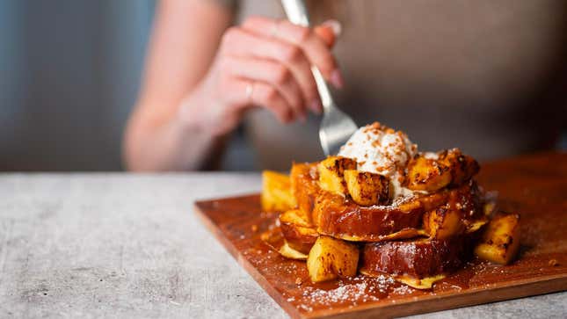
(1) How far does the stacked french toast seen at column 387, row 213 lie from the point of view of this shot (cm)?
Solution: Looks like 66.2 cm.
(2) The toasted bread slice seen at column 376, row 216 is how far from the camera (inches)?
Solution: The depth is 26.1 in.
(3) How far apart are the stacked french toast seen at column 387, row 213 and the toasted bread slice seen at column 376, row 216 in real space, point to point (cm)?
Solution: Around 0.7 cm, point to point.
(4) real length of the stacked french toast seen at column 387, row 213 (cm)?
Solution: Maybe 16.2 cm.
